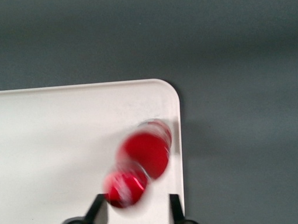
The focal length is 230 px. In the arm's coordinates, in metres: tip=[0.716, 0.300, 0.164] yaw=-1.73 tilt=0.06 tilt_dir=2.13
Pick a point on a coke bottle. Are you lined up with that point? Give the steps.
Coke bottle: pixel (137, 163)
Going straight down, the gripper lands at: (135, 204)
Gap right in the picture ≈ 0.000 m
Gap up in the picture ≈ 0.020 m
Picture right, in the arm's axes = (cos(yaw), sin(yaw)) = (cos(-1.73), sin(-1.73)) = (-0.159, -0.987)
Picture up, in the arm's axes = (-sin(yaw), cos(yaw)) = (0.987, -0.159)
Move = gap right · picture right + gap up · picture up = 0.000 · (-0.159, -0.987) + 0.020 · (0.987, -0.159) = (0.020, -0.003) m
New position = tip + move = (0.716, 0.300) + (0.020, -0.003) = (0.736, 0.297) m
Length of the move = √(0.020² + (-0.003)²) = 0.02022 m
Lined up (within 0.02 m)? 0.02022 ≥ 0.02, so no
